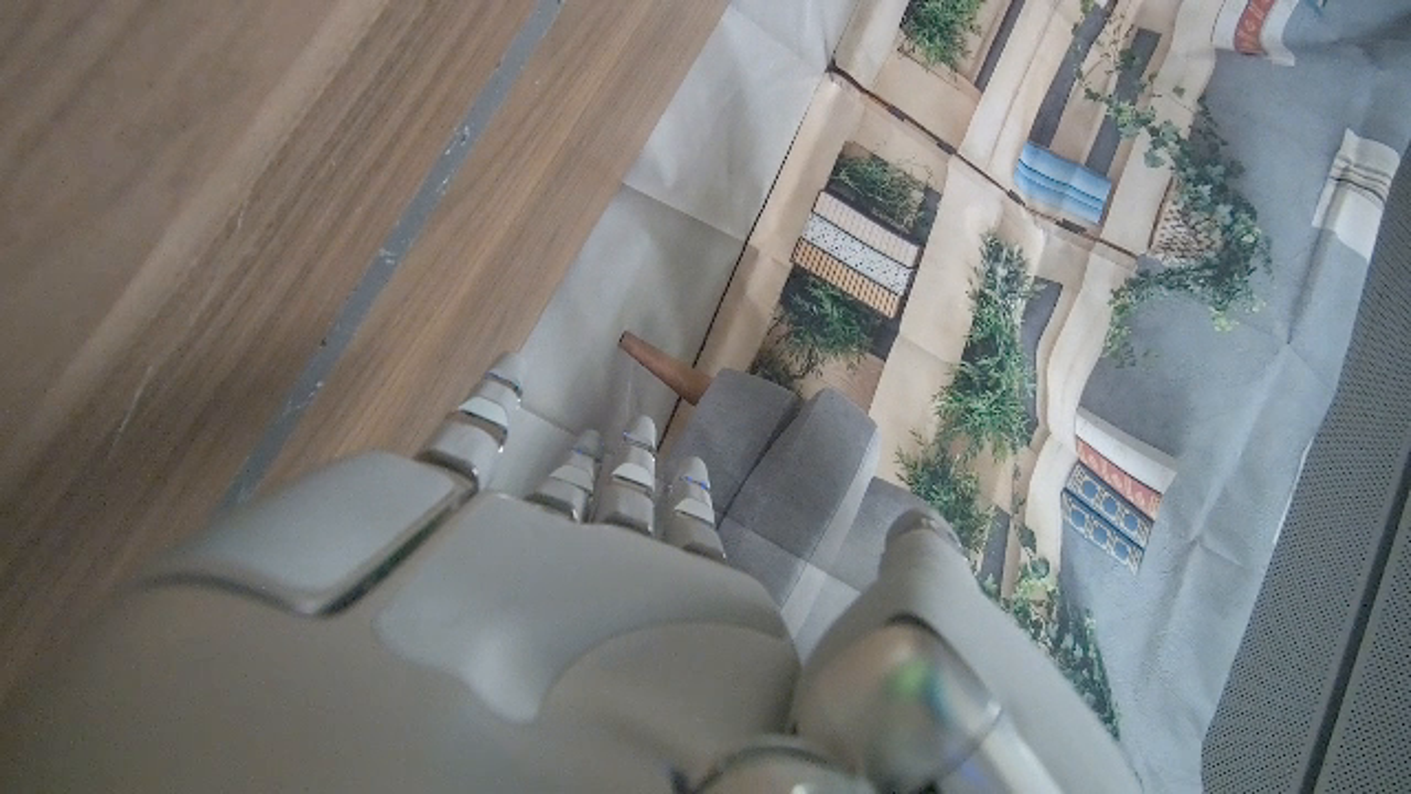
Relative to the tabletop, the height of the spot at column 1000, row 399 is 44.0 centimeters.
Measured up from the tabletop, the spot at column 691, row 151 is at 4.3 centimeters.
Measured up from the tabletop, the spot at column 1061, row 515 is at 57.3 centimeters.
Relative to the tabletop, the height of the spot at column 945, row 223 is 31.2 centimeters.
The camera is 13.5 centimeters above the tabletop.
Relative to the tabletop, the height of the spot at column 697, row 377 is 15.7 centimeters.
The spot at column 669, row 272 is 8.3 centimeters above the tabletop.
